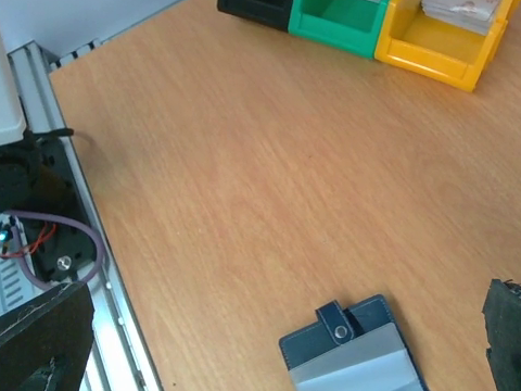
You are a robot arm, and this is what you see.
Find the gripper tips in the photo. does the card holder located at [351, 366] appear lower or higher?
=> Lower.
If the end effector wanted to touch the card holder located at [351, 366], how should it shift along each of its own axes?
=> Right 5.1 centimeters, then down 23.0 centimeters, then forward 16.2 centimeters.
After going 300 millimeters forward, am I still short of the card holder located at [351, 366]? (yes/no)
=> No.
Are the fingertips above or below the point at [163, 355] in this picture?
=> Above.
